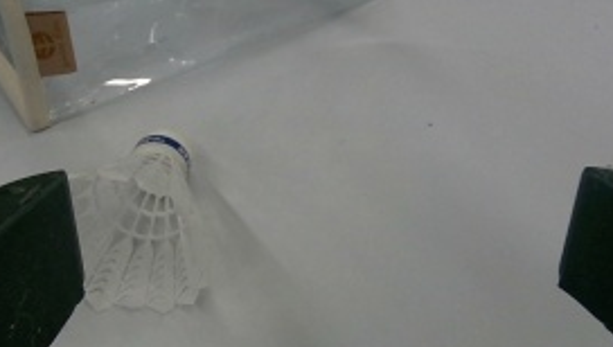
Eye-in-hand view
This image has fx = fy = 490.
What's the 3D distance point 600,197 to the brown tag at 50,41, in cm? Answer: A string stretched from point 600,197 to the brown tag at 50,41 would measure 23.3 centimeters.
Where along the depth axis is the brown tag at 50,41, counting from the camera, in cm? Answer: The brown tag at 50,41 has a depth from the camera of 22.9 centimeters.
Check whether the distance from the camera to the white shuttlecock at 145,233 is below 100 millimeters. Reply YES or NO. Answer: NO
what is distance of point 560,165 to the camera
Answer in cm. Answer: The distance from the camera to point 560,165 is 23.9 centimeters.
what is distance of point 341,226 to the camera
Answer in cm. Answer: Looking through the camera, point 341,226 is about 21.2 centimeters away.
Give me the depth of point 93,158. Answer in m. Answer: From the lens, point 93,158 is about 0.237 meters away.
